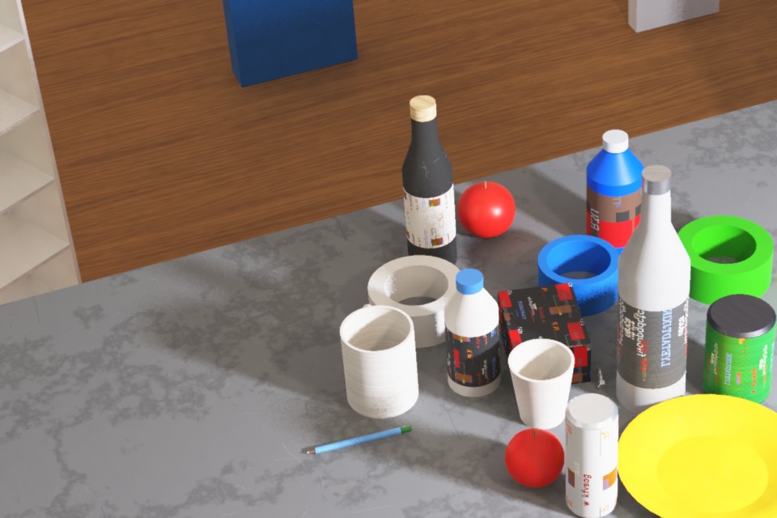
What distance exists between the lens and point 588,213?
2.232m

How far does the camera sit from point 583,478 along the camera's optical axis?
6.108ft

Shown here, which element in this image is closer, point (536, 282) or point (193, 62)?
point (536, 282)

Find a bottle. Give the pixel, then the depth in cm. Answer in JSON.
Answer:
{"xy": [428, 187], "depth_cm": 216.0}

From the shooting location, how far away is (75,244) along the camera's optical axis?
391.5 centimetres

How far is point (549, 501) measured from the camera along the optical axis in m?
1.923

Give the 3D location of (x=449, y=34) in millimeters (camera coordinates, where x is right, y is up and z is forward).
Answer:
(150, 553, 4496)

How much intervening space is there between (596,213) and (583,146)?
6.185 ft

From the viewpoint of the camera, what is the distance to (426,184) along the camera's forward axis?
215.7cm

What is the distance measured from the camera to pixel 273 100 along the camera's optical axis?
4311 millimetres

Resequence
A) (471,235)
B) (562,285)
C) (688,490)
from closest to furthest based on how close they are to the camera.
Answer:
(688,490)
(562,285)
(471,235)

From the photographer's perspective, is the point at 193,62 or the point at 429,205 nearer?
the point at 429,205

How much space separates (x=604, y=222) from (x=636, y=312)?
299 mm

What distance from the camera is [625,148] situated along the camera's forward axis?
217.1cm

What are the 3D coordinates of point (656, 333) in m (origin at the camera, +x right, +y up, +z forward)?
(0.285, -0.080, 1.942)

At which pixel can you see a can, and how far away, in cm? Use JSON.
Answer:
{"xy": [739, 347], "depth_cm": 195.5}

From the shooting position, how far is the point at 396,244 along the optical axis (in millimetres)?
2293

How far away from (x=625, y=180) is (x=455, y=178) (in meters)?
1.844

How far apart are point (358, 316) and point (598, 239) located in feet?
1.101
